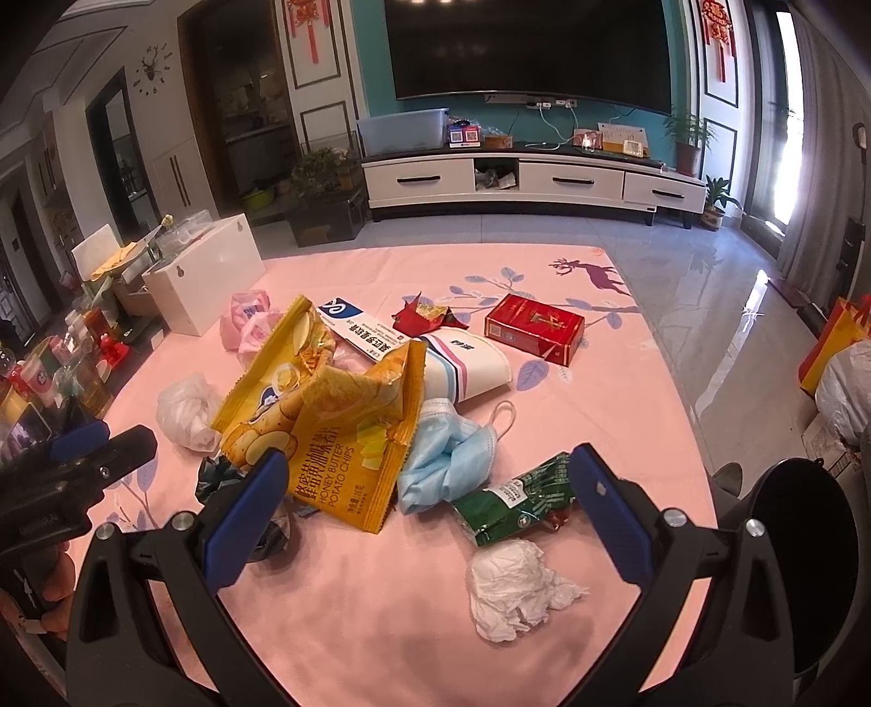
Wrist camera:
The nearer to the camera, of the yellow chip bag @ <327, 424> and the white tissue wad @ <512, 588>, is the white tissue wad.
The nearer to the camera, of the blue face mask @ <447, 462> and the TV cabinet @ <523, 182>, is the blue face mask.
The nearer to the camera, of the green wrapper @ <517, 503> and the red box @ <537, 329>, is the green wrapper.
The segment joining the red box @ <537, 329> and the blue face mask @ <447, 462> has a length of 0.180 meters.
